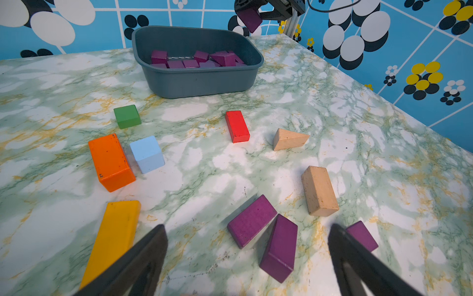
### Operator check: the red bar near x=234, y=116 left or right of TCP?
left

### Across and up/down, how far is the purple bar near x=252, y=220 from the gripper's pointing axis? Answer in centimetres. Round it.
right 1 centimetre, then down 9 centimetres

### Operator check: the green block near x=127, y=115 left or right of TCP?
left

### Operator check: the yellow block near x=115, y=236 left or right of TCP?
left

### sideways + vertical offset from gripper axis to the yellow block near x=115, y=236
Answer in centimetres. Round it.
left 13 centimetres, then down 7 centimetres

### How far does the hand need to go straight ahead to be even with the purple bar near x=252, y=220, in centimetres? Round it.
about 8 centimetres

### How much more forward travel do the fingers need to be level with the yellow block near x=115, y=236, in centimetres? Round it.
about 4 centimetres

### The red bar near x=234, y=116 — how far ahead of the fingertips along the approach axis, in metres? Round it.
about 0.23 metres

